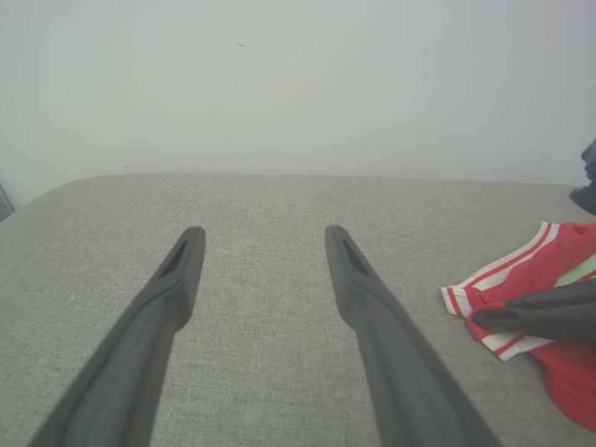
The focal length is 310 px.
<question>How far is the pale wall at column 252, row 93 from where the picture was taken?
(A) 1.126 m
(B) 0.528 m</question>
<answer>B</answer>
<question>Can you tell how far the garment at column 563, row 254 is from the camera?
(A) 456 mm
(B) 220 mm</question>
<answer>B</answer>
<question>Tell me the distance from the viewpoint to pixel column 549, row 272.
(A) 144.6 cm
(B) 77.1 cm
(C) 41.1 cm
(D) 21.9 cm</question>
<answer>D</answer>
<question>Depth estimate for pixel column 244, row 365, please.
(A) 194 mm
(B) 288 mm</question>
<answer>A</answer>
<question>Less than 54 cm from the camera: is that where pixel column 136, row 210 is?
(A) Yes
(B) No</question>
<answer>A</answer>
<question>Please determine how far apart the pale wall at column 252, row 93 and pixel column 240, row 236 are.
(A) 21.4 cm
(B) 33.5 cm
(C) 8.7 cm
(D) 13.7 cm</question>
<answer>B</answer>
